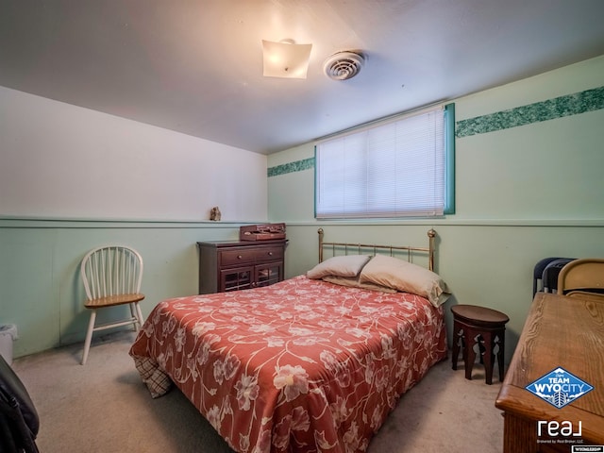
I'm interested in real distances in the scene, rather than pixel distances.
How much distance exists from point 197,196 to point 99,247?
1149 mm

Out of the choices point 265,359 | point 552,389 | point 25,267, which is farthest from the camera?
point 25,267

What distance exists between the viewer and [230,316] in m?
1.51

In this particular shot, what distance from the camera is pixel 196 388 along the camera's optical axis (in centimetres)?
123

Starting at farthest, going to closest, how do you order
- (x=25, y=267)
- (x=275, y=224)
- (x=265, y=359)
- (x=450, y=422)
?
(x=275, y=224) → (x=25, y=267) → (x=450, y=422) → (x=265, y=359)

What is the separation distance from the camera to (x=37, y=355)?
2152 mm

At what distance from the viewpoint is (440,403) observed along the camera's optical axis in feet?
5.14

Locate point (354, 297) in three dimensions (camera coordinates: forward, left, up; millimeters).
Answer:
(2029, -421, -573)

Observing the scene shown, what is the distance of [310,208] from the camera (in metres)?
3.41

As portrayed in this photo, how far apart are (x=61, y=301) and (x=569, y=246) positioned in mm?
4118

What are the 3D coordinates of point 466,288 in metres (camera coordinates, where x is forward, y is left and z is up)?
(2.16, -1.41, -0.53)

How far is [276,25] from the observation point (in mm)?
1395

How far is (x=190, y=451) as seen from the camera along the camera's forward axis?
4.08 feet

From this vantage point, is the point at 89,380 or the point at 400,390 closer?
the point at 400,390

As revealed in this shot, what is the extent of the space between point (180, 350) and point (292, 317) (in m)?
0.64

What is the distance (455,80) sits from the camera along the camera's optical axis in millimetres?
1932

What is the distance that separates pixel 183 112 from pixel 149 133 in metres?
0.62

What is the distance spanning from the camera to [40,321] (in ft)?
7.25

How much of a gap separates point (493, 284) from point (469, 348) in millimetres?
586

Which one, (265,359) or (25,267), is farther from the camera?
(25,267)

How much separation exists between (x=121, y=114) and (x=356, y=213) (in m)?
2.66

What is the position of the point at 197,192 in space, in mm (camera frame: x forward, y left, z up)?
(3203, 1323, 437)

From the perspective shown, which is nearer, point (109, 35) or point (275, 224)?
point (109, 35)
